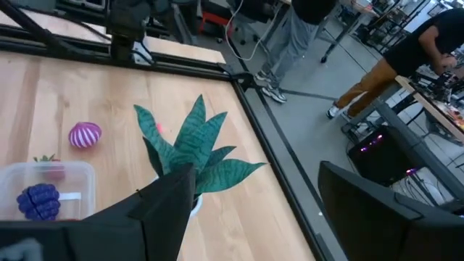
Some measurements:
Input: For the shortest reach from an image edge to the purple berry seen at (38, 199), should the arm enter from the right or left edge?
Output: Left
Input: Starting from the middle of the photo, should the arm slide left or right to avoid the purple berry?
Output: Right
